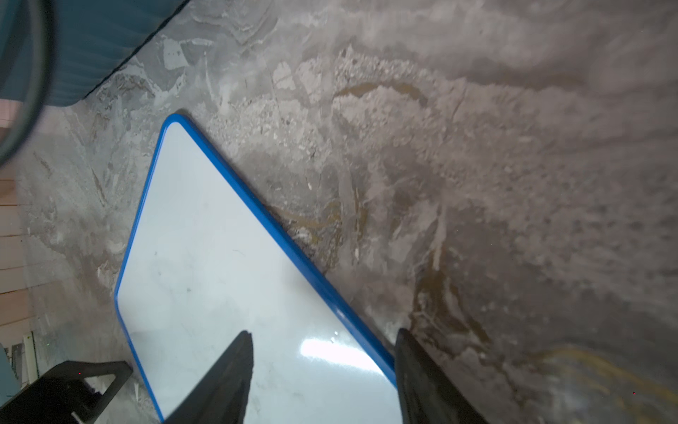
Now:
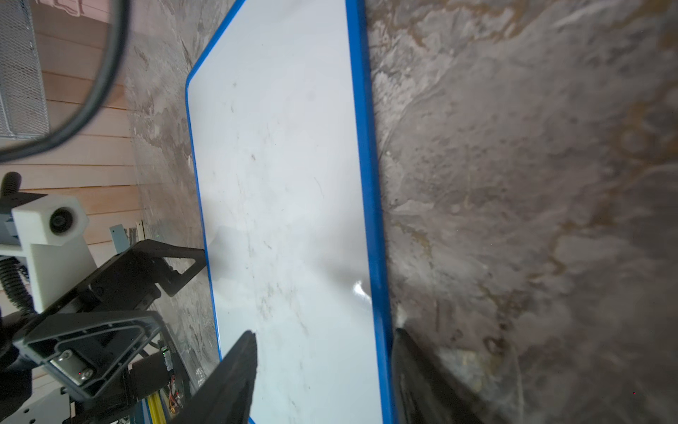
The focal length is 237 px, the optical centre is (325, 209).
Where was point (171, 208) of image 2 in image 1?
[75, 317]
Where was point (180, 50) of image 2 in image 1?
[89, 175]
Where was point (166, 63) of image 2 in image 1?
[74, 180]
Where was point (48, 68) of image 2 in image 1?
out of view
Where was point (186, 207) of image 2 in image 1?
[95, 316]
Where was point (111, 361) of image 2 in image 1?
out of view
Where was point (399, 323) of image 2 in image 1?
moved
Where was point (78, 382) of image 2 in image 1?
out of view
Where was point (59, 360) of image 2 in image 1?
out of view
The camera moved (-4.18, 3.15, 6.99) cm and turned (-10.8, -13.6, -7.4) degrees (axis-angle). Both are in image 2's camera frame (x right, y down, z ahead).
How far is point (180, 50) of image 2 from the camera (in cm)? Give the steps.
Match in image 1: (89, 175)
Lens distortion: small, but non-square pixels can throw off triangulation
Estimated depth ≈ 24.9 cm
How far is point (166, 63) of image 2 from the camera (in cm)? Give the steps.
Match in image 1: (74, 180)
Lens distortion: small, but non-square pixels can throw off triangulation
Estimated depth ≈ 29.1 cm
